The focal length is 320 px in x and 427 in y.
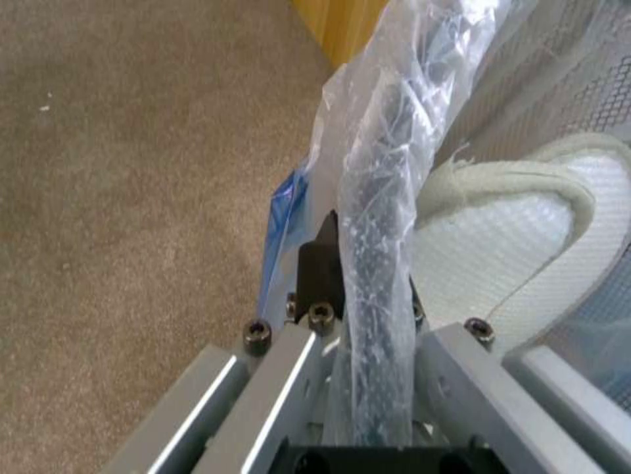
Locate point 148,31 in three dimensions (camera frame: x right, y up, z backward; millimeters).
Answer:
(-334, 312, -638)

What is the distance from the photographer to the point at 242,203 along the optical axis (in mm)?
504

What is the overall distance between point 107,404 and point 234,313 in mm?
162

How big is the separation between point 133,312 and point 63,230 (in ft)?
0.45

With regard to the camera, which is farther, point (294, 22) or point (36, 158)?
point (294, 22)

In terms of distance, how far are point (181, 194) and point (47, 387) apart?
9.55 inches

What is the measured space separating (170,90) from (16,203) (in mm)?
263

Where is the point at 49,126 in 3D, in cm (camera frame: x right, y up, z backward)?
(-41.6, 13.3, -49.9)

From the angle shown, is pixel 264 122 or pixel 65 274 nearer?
pixel 65 274

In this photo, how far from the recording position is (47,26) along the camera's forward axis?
1.968 ft

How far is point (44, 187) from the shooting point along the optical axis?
1.490ft

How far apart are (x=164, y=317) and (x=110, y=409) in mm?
95

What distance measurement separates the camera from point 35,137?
48.6 cm

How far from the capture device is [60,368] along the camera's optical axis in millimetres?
371

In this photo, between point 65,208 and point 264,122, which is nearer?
point 65,208

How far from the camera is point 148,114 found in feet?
1.79

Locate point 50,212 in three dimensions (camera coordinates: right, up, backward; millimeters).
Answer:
(-365, 27, -440)

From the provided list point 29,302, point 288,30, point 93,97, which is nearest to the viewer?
point 29,302

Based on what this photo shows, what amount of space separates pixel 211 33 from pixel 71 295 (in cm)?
46.5

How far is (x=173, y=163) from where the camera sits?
514 millimetres

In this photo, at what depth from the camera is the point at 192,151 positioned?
0.53 m

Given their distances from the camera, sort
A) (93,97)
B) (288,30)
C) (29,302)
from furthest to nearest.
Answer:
1. (288,30)
2. (93,97)
3. (29,302)

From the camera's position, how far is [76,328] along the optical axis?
391mm
